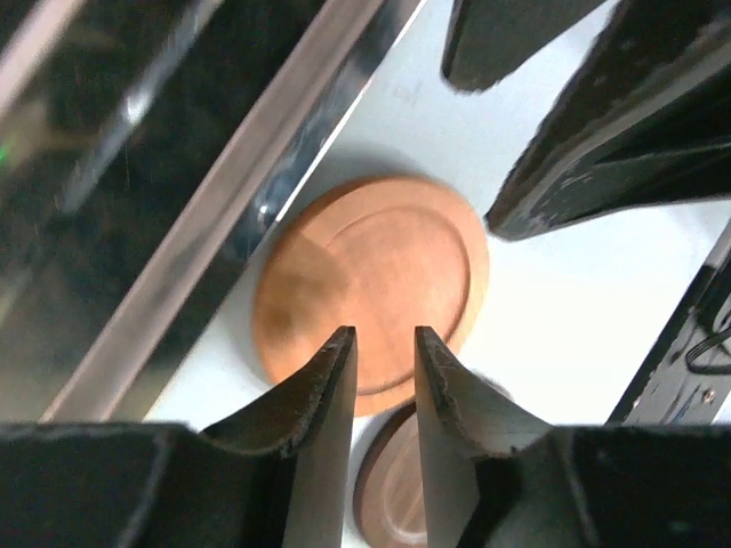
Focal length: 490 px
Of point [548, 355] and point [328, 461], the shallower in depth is point [328, 461].
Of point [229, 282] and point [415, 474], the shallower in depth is point [229, 282].
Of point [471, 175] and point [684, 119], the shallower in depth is point [684, 119].
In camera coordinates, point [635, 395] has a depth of 29 cm.
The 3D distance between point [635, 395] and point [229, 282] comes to 27 cm.
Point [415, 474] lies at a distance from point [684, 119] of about 17 cm.
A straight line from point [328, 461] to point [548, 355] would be 18 cm long.
